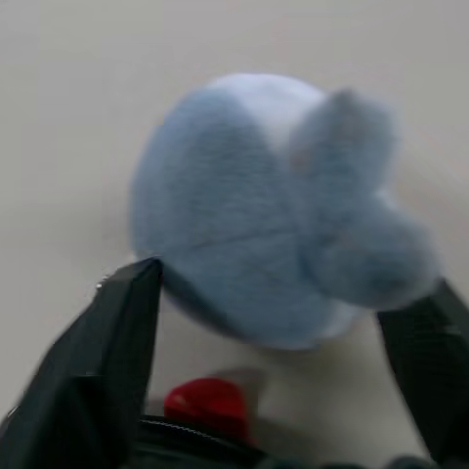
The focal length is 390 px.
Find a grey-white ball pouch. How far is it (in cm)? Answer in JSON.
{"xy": [270, 210], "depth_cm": 8.0}
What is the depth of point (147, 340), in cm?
8.7
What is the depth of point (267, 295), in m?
0.08
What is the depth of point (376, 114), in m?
0.07
